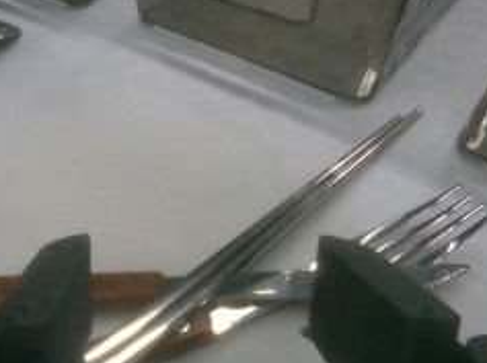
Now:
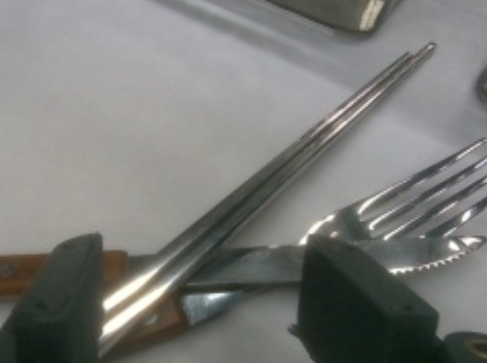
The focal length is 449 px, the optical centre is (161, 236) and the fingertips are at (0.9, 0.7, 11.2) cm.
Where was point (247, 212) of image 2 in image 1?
[264, 241]
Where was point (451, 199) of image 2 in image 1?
[436, 234]
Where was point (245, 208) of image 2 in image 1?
[262, 238]
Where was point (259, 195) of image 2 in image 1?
[274, 229]
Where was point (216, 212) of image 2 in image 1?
[237, 242]
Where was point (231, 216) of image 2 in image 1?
[250, 245]
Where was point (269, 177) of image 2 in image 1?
[281, 215]
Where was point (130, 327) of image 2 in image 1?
[165, 334]
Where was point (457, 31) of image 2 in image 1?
[441, 99]
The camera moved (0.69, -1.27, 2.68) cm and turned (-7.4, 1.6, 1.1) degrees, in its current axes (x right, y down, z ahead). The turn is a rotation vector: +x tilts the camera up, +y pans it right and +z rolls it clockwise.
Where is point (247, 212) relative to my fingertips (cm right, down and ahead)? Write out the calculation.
Match in image 1: (264, 241)
Lens distortion: small
With the camera's turn undone = (264, 241) rotated by (7.4, -1.6, -1.1) degrees = (251, 181)
Disparity in y = 181 - 212 = -31 px
Pixels from centre = 181 - 236 = -55 px
Depth = (focal length * move down - pixels from centre * move ahead) / disparity = (449 * (-1.27) - (-55) * 2.68) / (-31) = (-570.23 - (-147.4)) / (-31) = -422.83 / (-31) = 13.6 cm
Right of the camera = (x - centre x) * depth / focal length = (247 - 161) * 13.6 / 449 = 2.6 cm
Down from the camera = (y - centre y) * depth / focal length = (212 - 236) * 13.6 / 449 = -0.7 cm
Offset = (right, down, depth) - fingertips = (2.6, -0.7, 13.6) - (0.9, 0.7, 11.2) = (1.7, -1.4, 2.4) cm
Would the fingertips close on that exact spot? no
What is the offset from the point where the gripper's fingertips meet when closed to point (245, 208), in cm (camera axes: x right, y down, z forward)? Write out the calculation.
Match in image 1: (262, 238)
Lens distortion: small
With the camera's turn undone = (262, 238) rotated by (7.4, -1.6, -1.1) degrees = (249, 178)
Disparity in y = 178 - 208 = -30 px
Pixels from centre = 178 - 236 = -58 px
Depth = (focal length * move down - pixels from centre * move ahead) / disparity = (449 * (-1.27) - (-58) * 2.68) / (-30) = (-570.23 - (-155.44)) / (-30) = -414.79 / (-30) = 13.8 cm
Right of the camera = (x - centre x) * depth / focal length = (245 - 161) * 13.8 / 449 = 2.6 cm
Down from the camera = (y - centre y) * depth / focal length = (208 - 236) * 13.8 / 449 = -0.9 cm
Offset = (right, down, depth) - fingertips = (2.6, -0.9, 13.8) - (0.9, 0.7, 11.2) = (1.7, -1.6, 2.6) cm
Would the fingertips close on that exact spot? no
